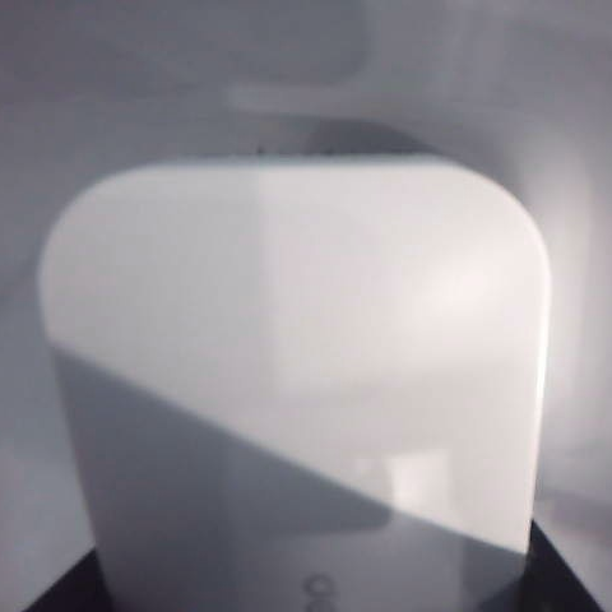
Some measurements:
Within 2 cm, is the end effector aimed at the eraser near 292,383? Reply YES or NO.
NO.
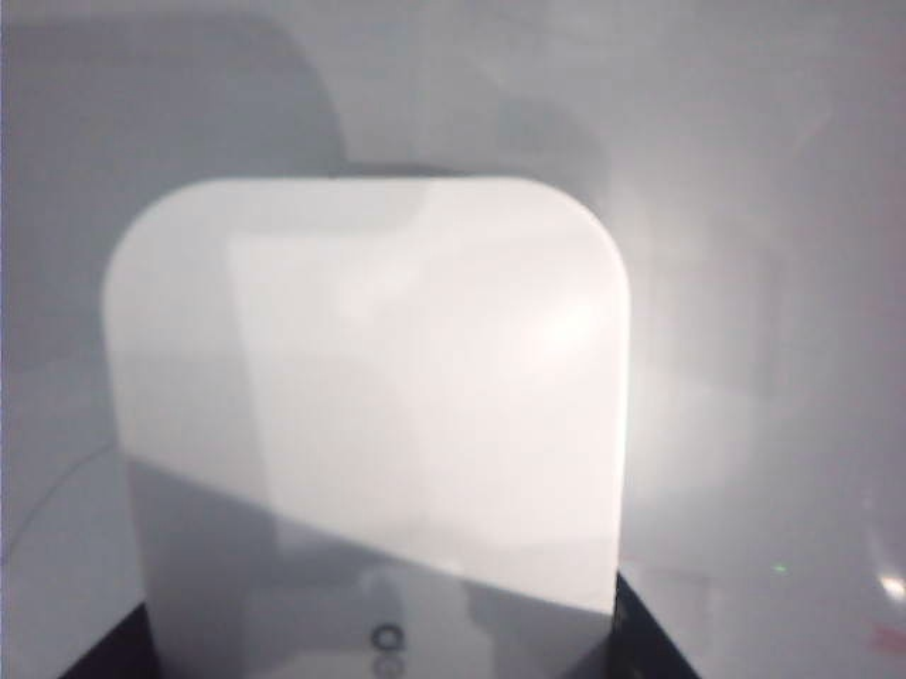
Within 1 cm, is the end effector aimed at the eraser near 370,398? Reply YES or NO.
NO.
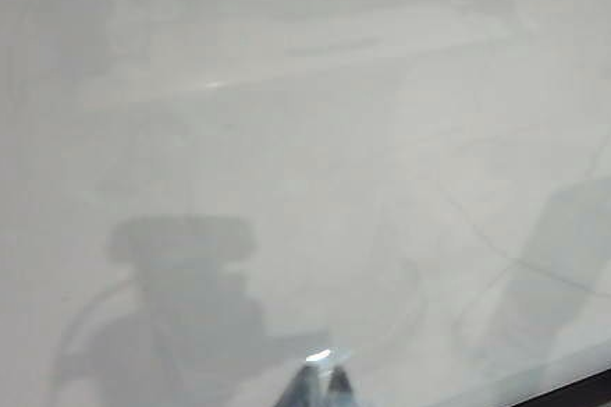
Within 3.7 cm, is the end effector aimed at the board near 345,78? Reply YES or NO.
NO.
